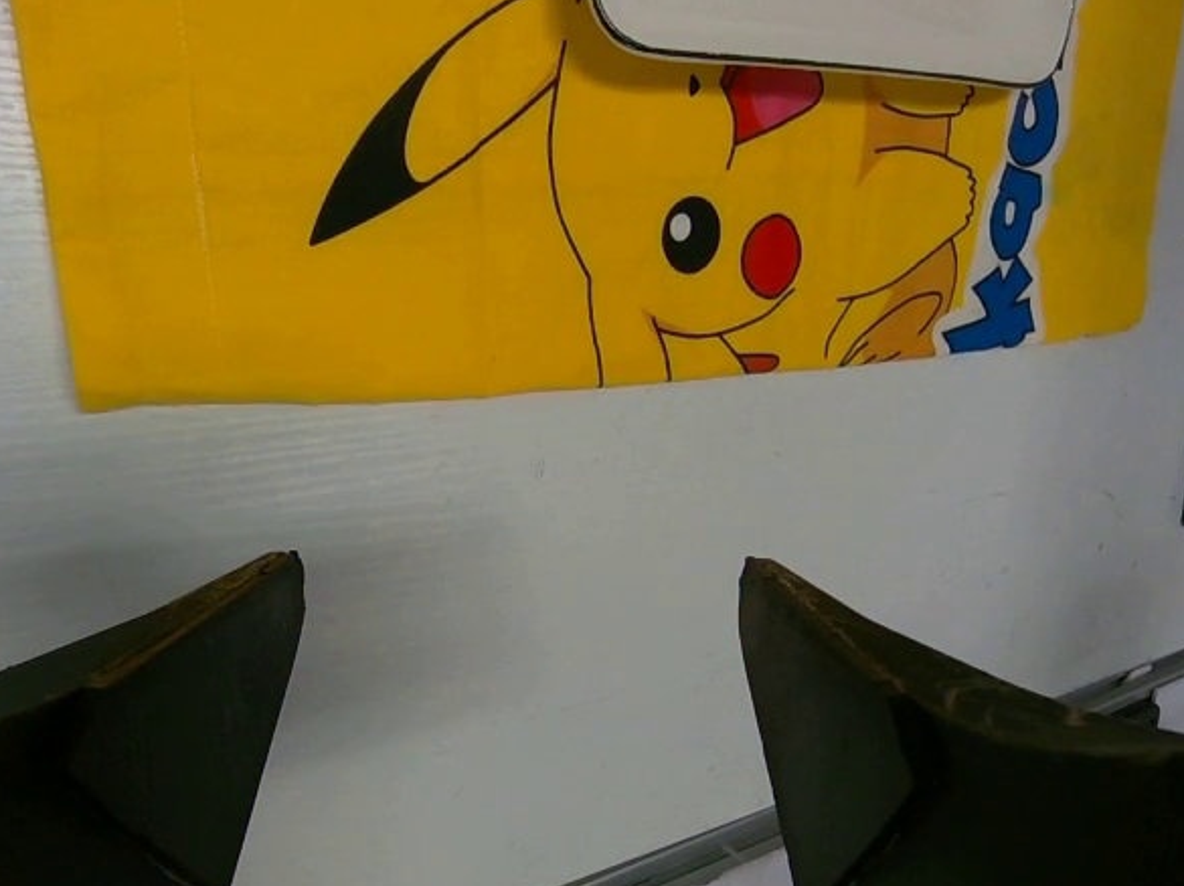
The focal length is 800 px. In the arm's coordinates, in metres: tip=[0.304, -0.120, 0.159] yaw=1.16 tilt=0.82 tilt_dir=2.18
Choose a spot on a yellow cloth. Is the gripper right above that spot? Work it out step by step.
Yellow cloth: pixel (324, 195)
Going straight down, the gripper lands at: (327, 457)
Gap right in the picture: about 0.002 m
Gap up in the picture: about 0.086 m
Picture right, in the arm's axes = (cos(yaw), sin(yaw)) = (cos(1.16), sin(1.16)) = (0.399, 0.917)
Picture up, in the arm's axes = (-sin(yaw), cos(yaw)) = (-0.917, 0.399)
Move = gap right * picture right + gap up * picture up = 0.002 * (0.399, 0.917) + 0.086 * (-0.917, 0.399) = (-0.078, 0.036) m
Target = tip + move = (0.304, -0.120) + (-0.078, 0.036) = (0.226, -0.084) m
Distance to move = sqrt((-0.078)^2 + 0.036^2) = 0.086 m
Lined up (within 0.02 m)? 0.086 >= 0.02, so no
